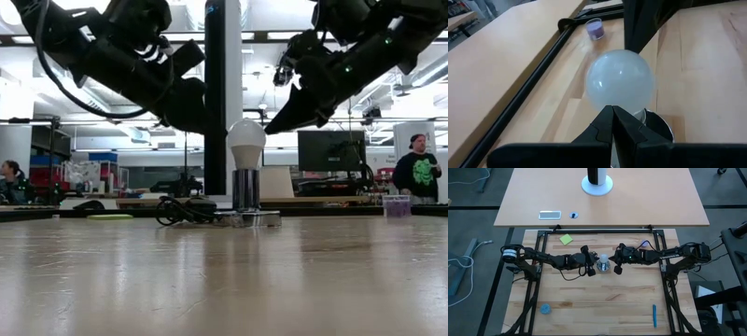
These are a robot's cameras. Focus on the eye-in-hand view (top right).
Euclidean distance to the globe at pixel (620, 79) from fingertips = 2.7 cm
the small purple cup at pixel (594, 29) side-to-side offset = left by 2.5 cm
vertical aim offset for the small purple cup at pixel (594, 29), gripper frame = up by 6.0 cm
